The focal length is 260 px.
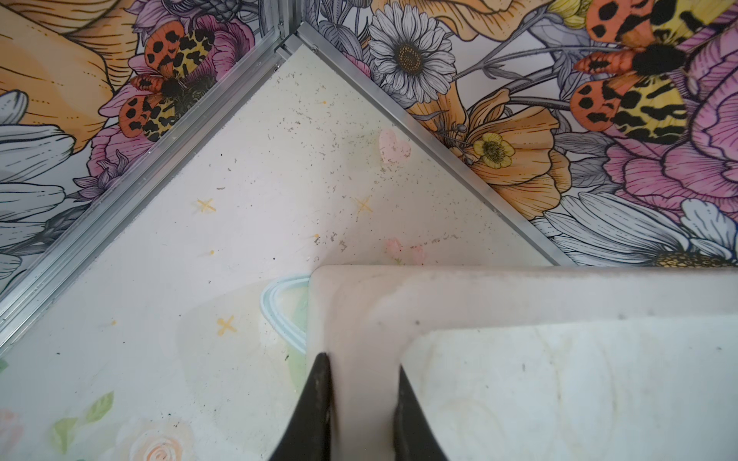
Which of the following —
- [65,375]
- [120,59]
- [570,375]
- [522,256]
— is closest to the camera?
[570,375]

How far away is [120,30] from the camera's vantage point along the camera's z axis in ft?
0.732

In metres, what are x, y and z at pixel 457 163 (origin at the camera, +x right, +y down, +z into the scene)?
(0.142, -0.087, 0.390)

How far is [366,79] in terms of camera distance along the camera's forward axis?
1.260 feet

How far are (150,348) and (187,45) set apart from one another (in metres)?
0.311

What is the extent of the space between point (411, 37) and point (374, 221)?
0.697ft

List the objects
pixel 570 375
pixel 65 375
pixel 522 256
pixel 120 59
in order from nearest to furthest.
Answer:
pixel 570 375 < pixel 120 59 < pixel 65 375 < pixel 522 256

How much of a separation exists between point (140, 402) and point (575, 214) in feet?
1.824

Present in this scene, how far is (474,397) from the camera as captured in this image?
127 mm

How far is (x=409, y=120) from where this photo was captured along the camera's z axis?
386mm

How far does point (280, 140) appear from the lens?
0.342 meters

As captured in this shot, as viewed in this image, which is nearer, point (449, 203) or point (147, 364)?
point (147, 364)

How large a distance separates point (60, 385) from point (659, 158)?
0.622m

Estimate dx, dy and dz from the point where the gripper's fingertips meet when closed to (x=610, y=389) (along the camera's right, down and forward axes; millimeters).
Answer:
(126, 29, 36)

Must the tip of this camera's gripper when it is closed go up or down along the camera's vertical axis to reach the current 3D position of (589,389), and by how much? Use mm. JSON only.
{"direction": "down", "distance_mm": 28}

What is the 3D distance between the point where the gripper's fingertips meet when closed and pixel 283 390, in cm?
25.2

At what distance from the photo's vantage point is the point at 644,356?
0.427ft

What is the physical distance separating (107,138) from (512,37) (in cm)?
41.6

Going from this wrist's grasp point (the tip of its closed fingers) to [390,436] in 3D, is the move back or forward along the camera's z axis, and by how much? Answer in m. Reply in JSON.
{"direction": "back", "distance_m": 0.022}

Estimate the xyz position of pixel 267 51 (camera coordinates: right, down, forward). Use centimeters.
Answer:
(-13.5, -22.9, 36.5)

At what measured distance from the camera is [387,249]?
1.133 feet

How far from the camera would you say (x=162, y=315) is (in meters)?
0.283

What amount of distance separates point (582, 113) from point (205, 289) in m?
0.435

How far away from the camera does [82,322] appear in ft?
0.887

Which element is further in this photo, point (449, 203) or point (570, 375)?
point (449, 203)

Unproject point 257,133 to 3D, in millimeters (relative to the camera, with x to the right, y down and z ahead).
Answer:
(-138, -111, 338)
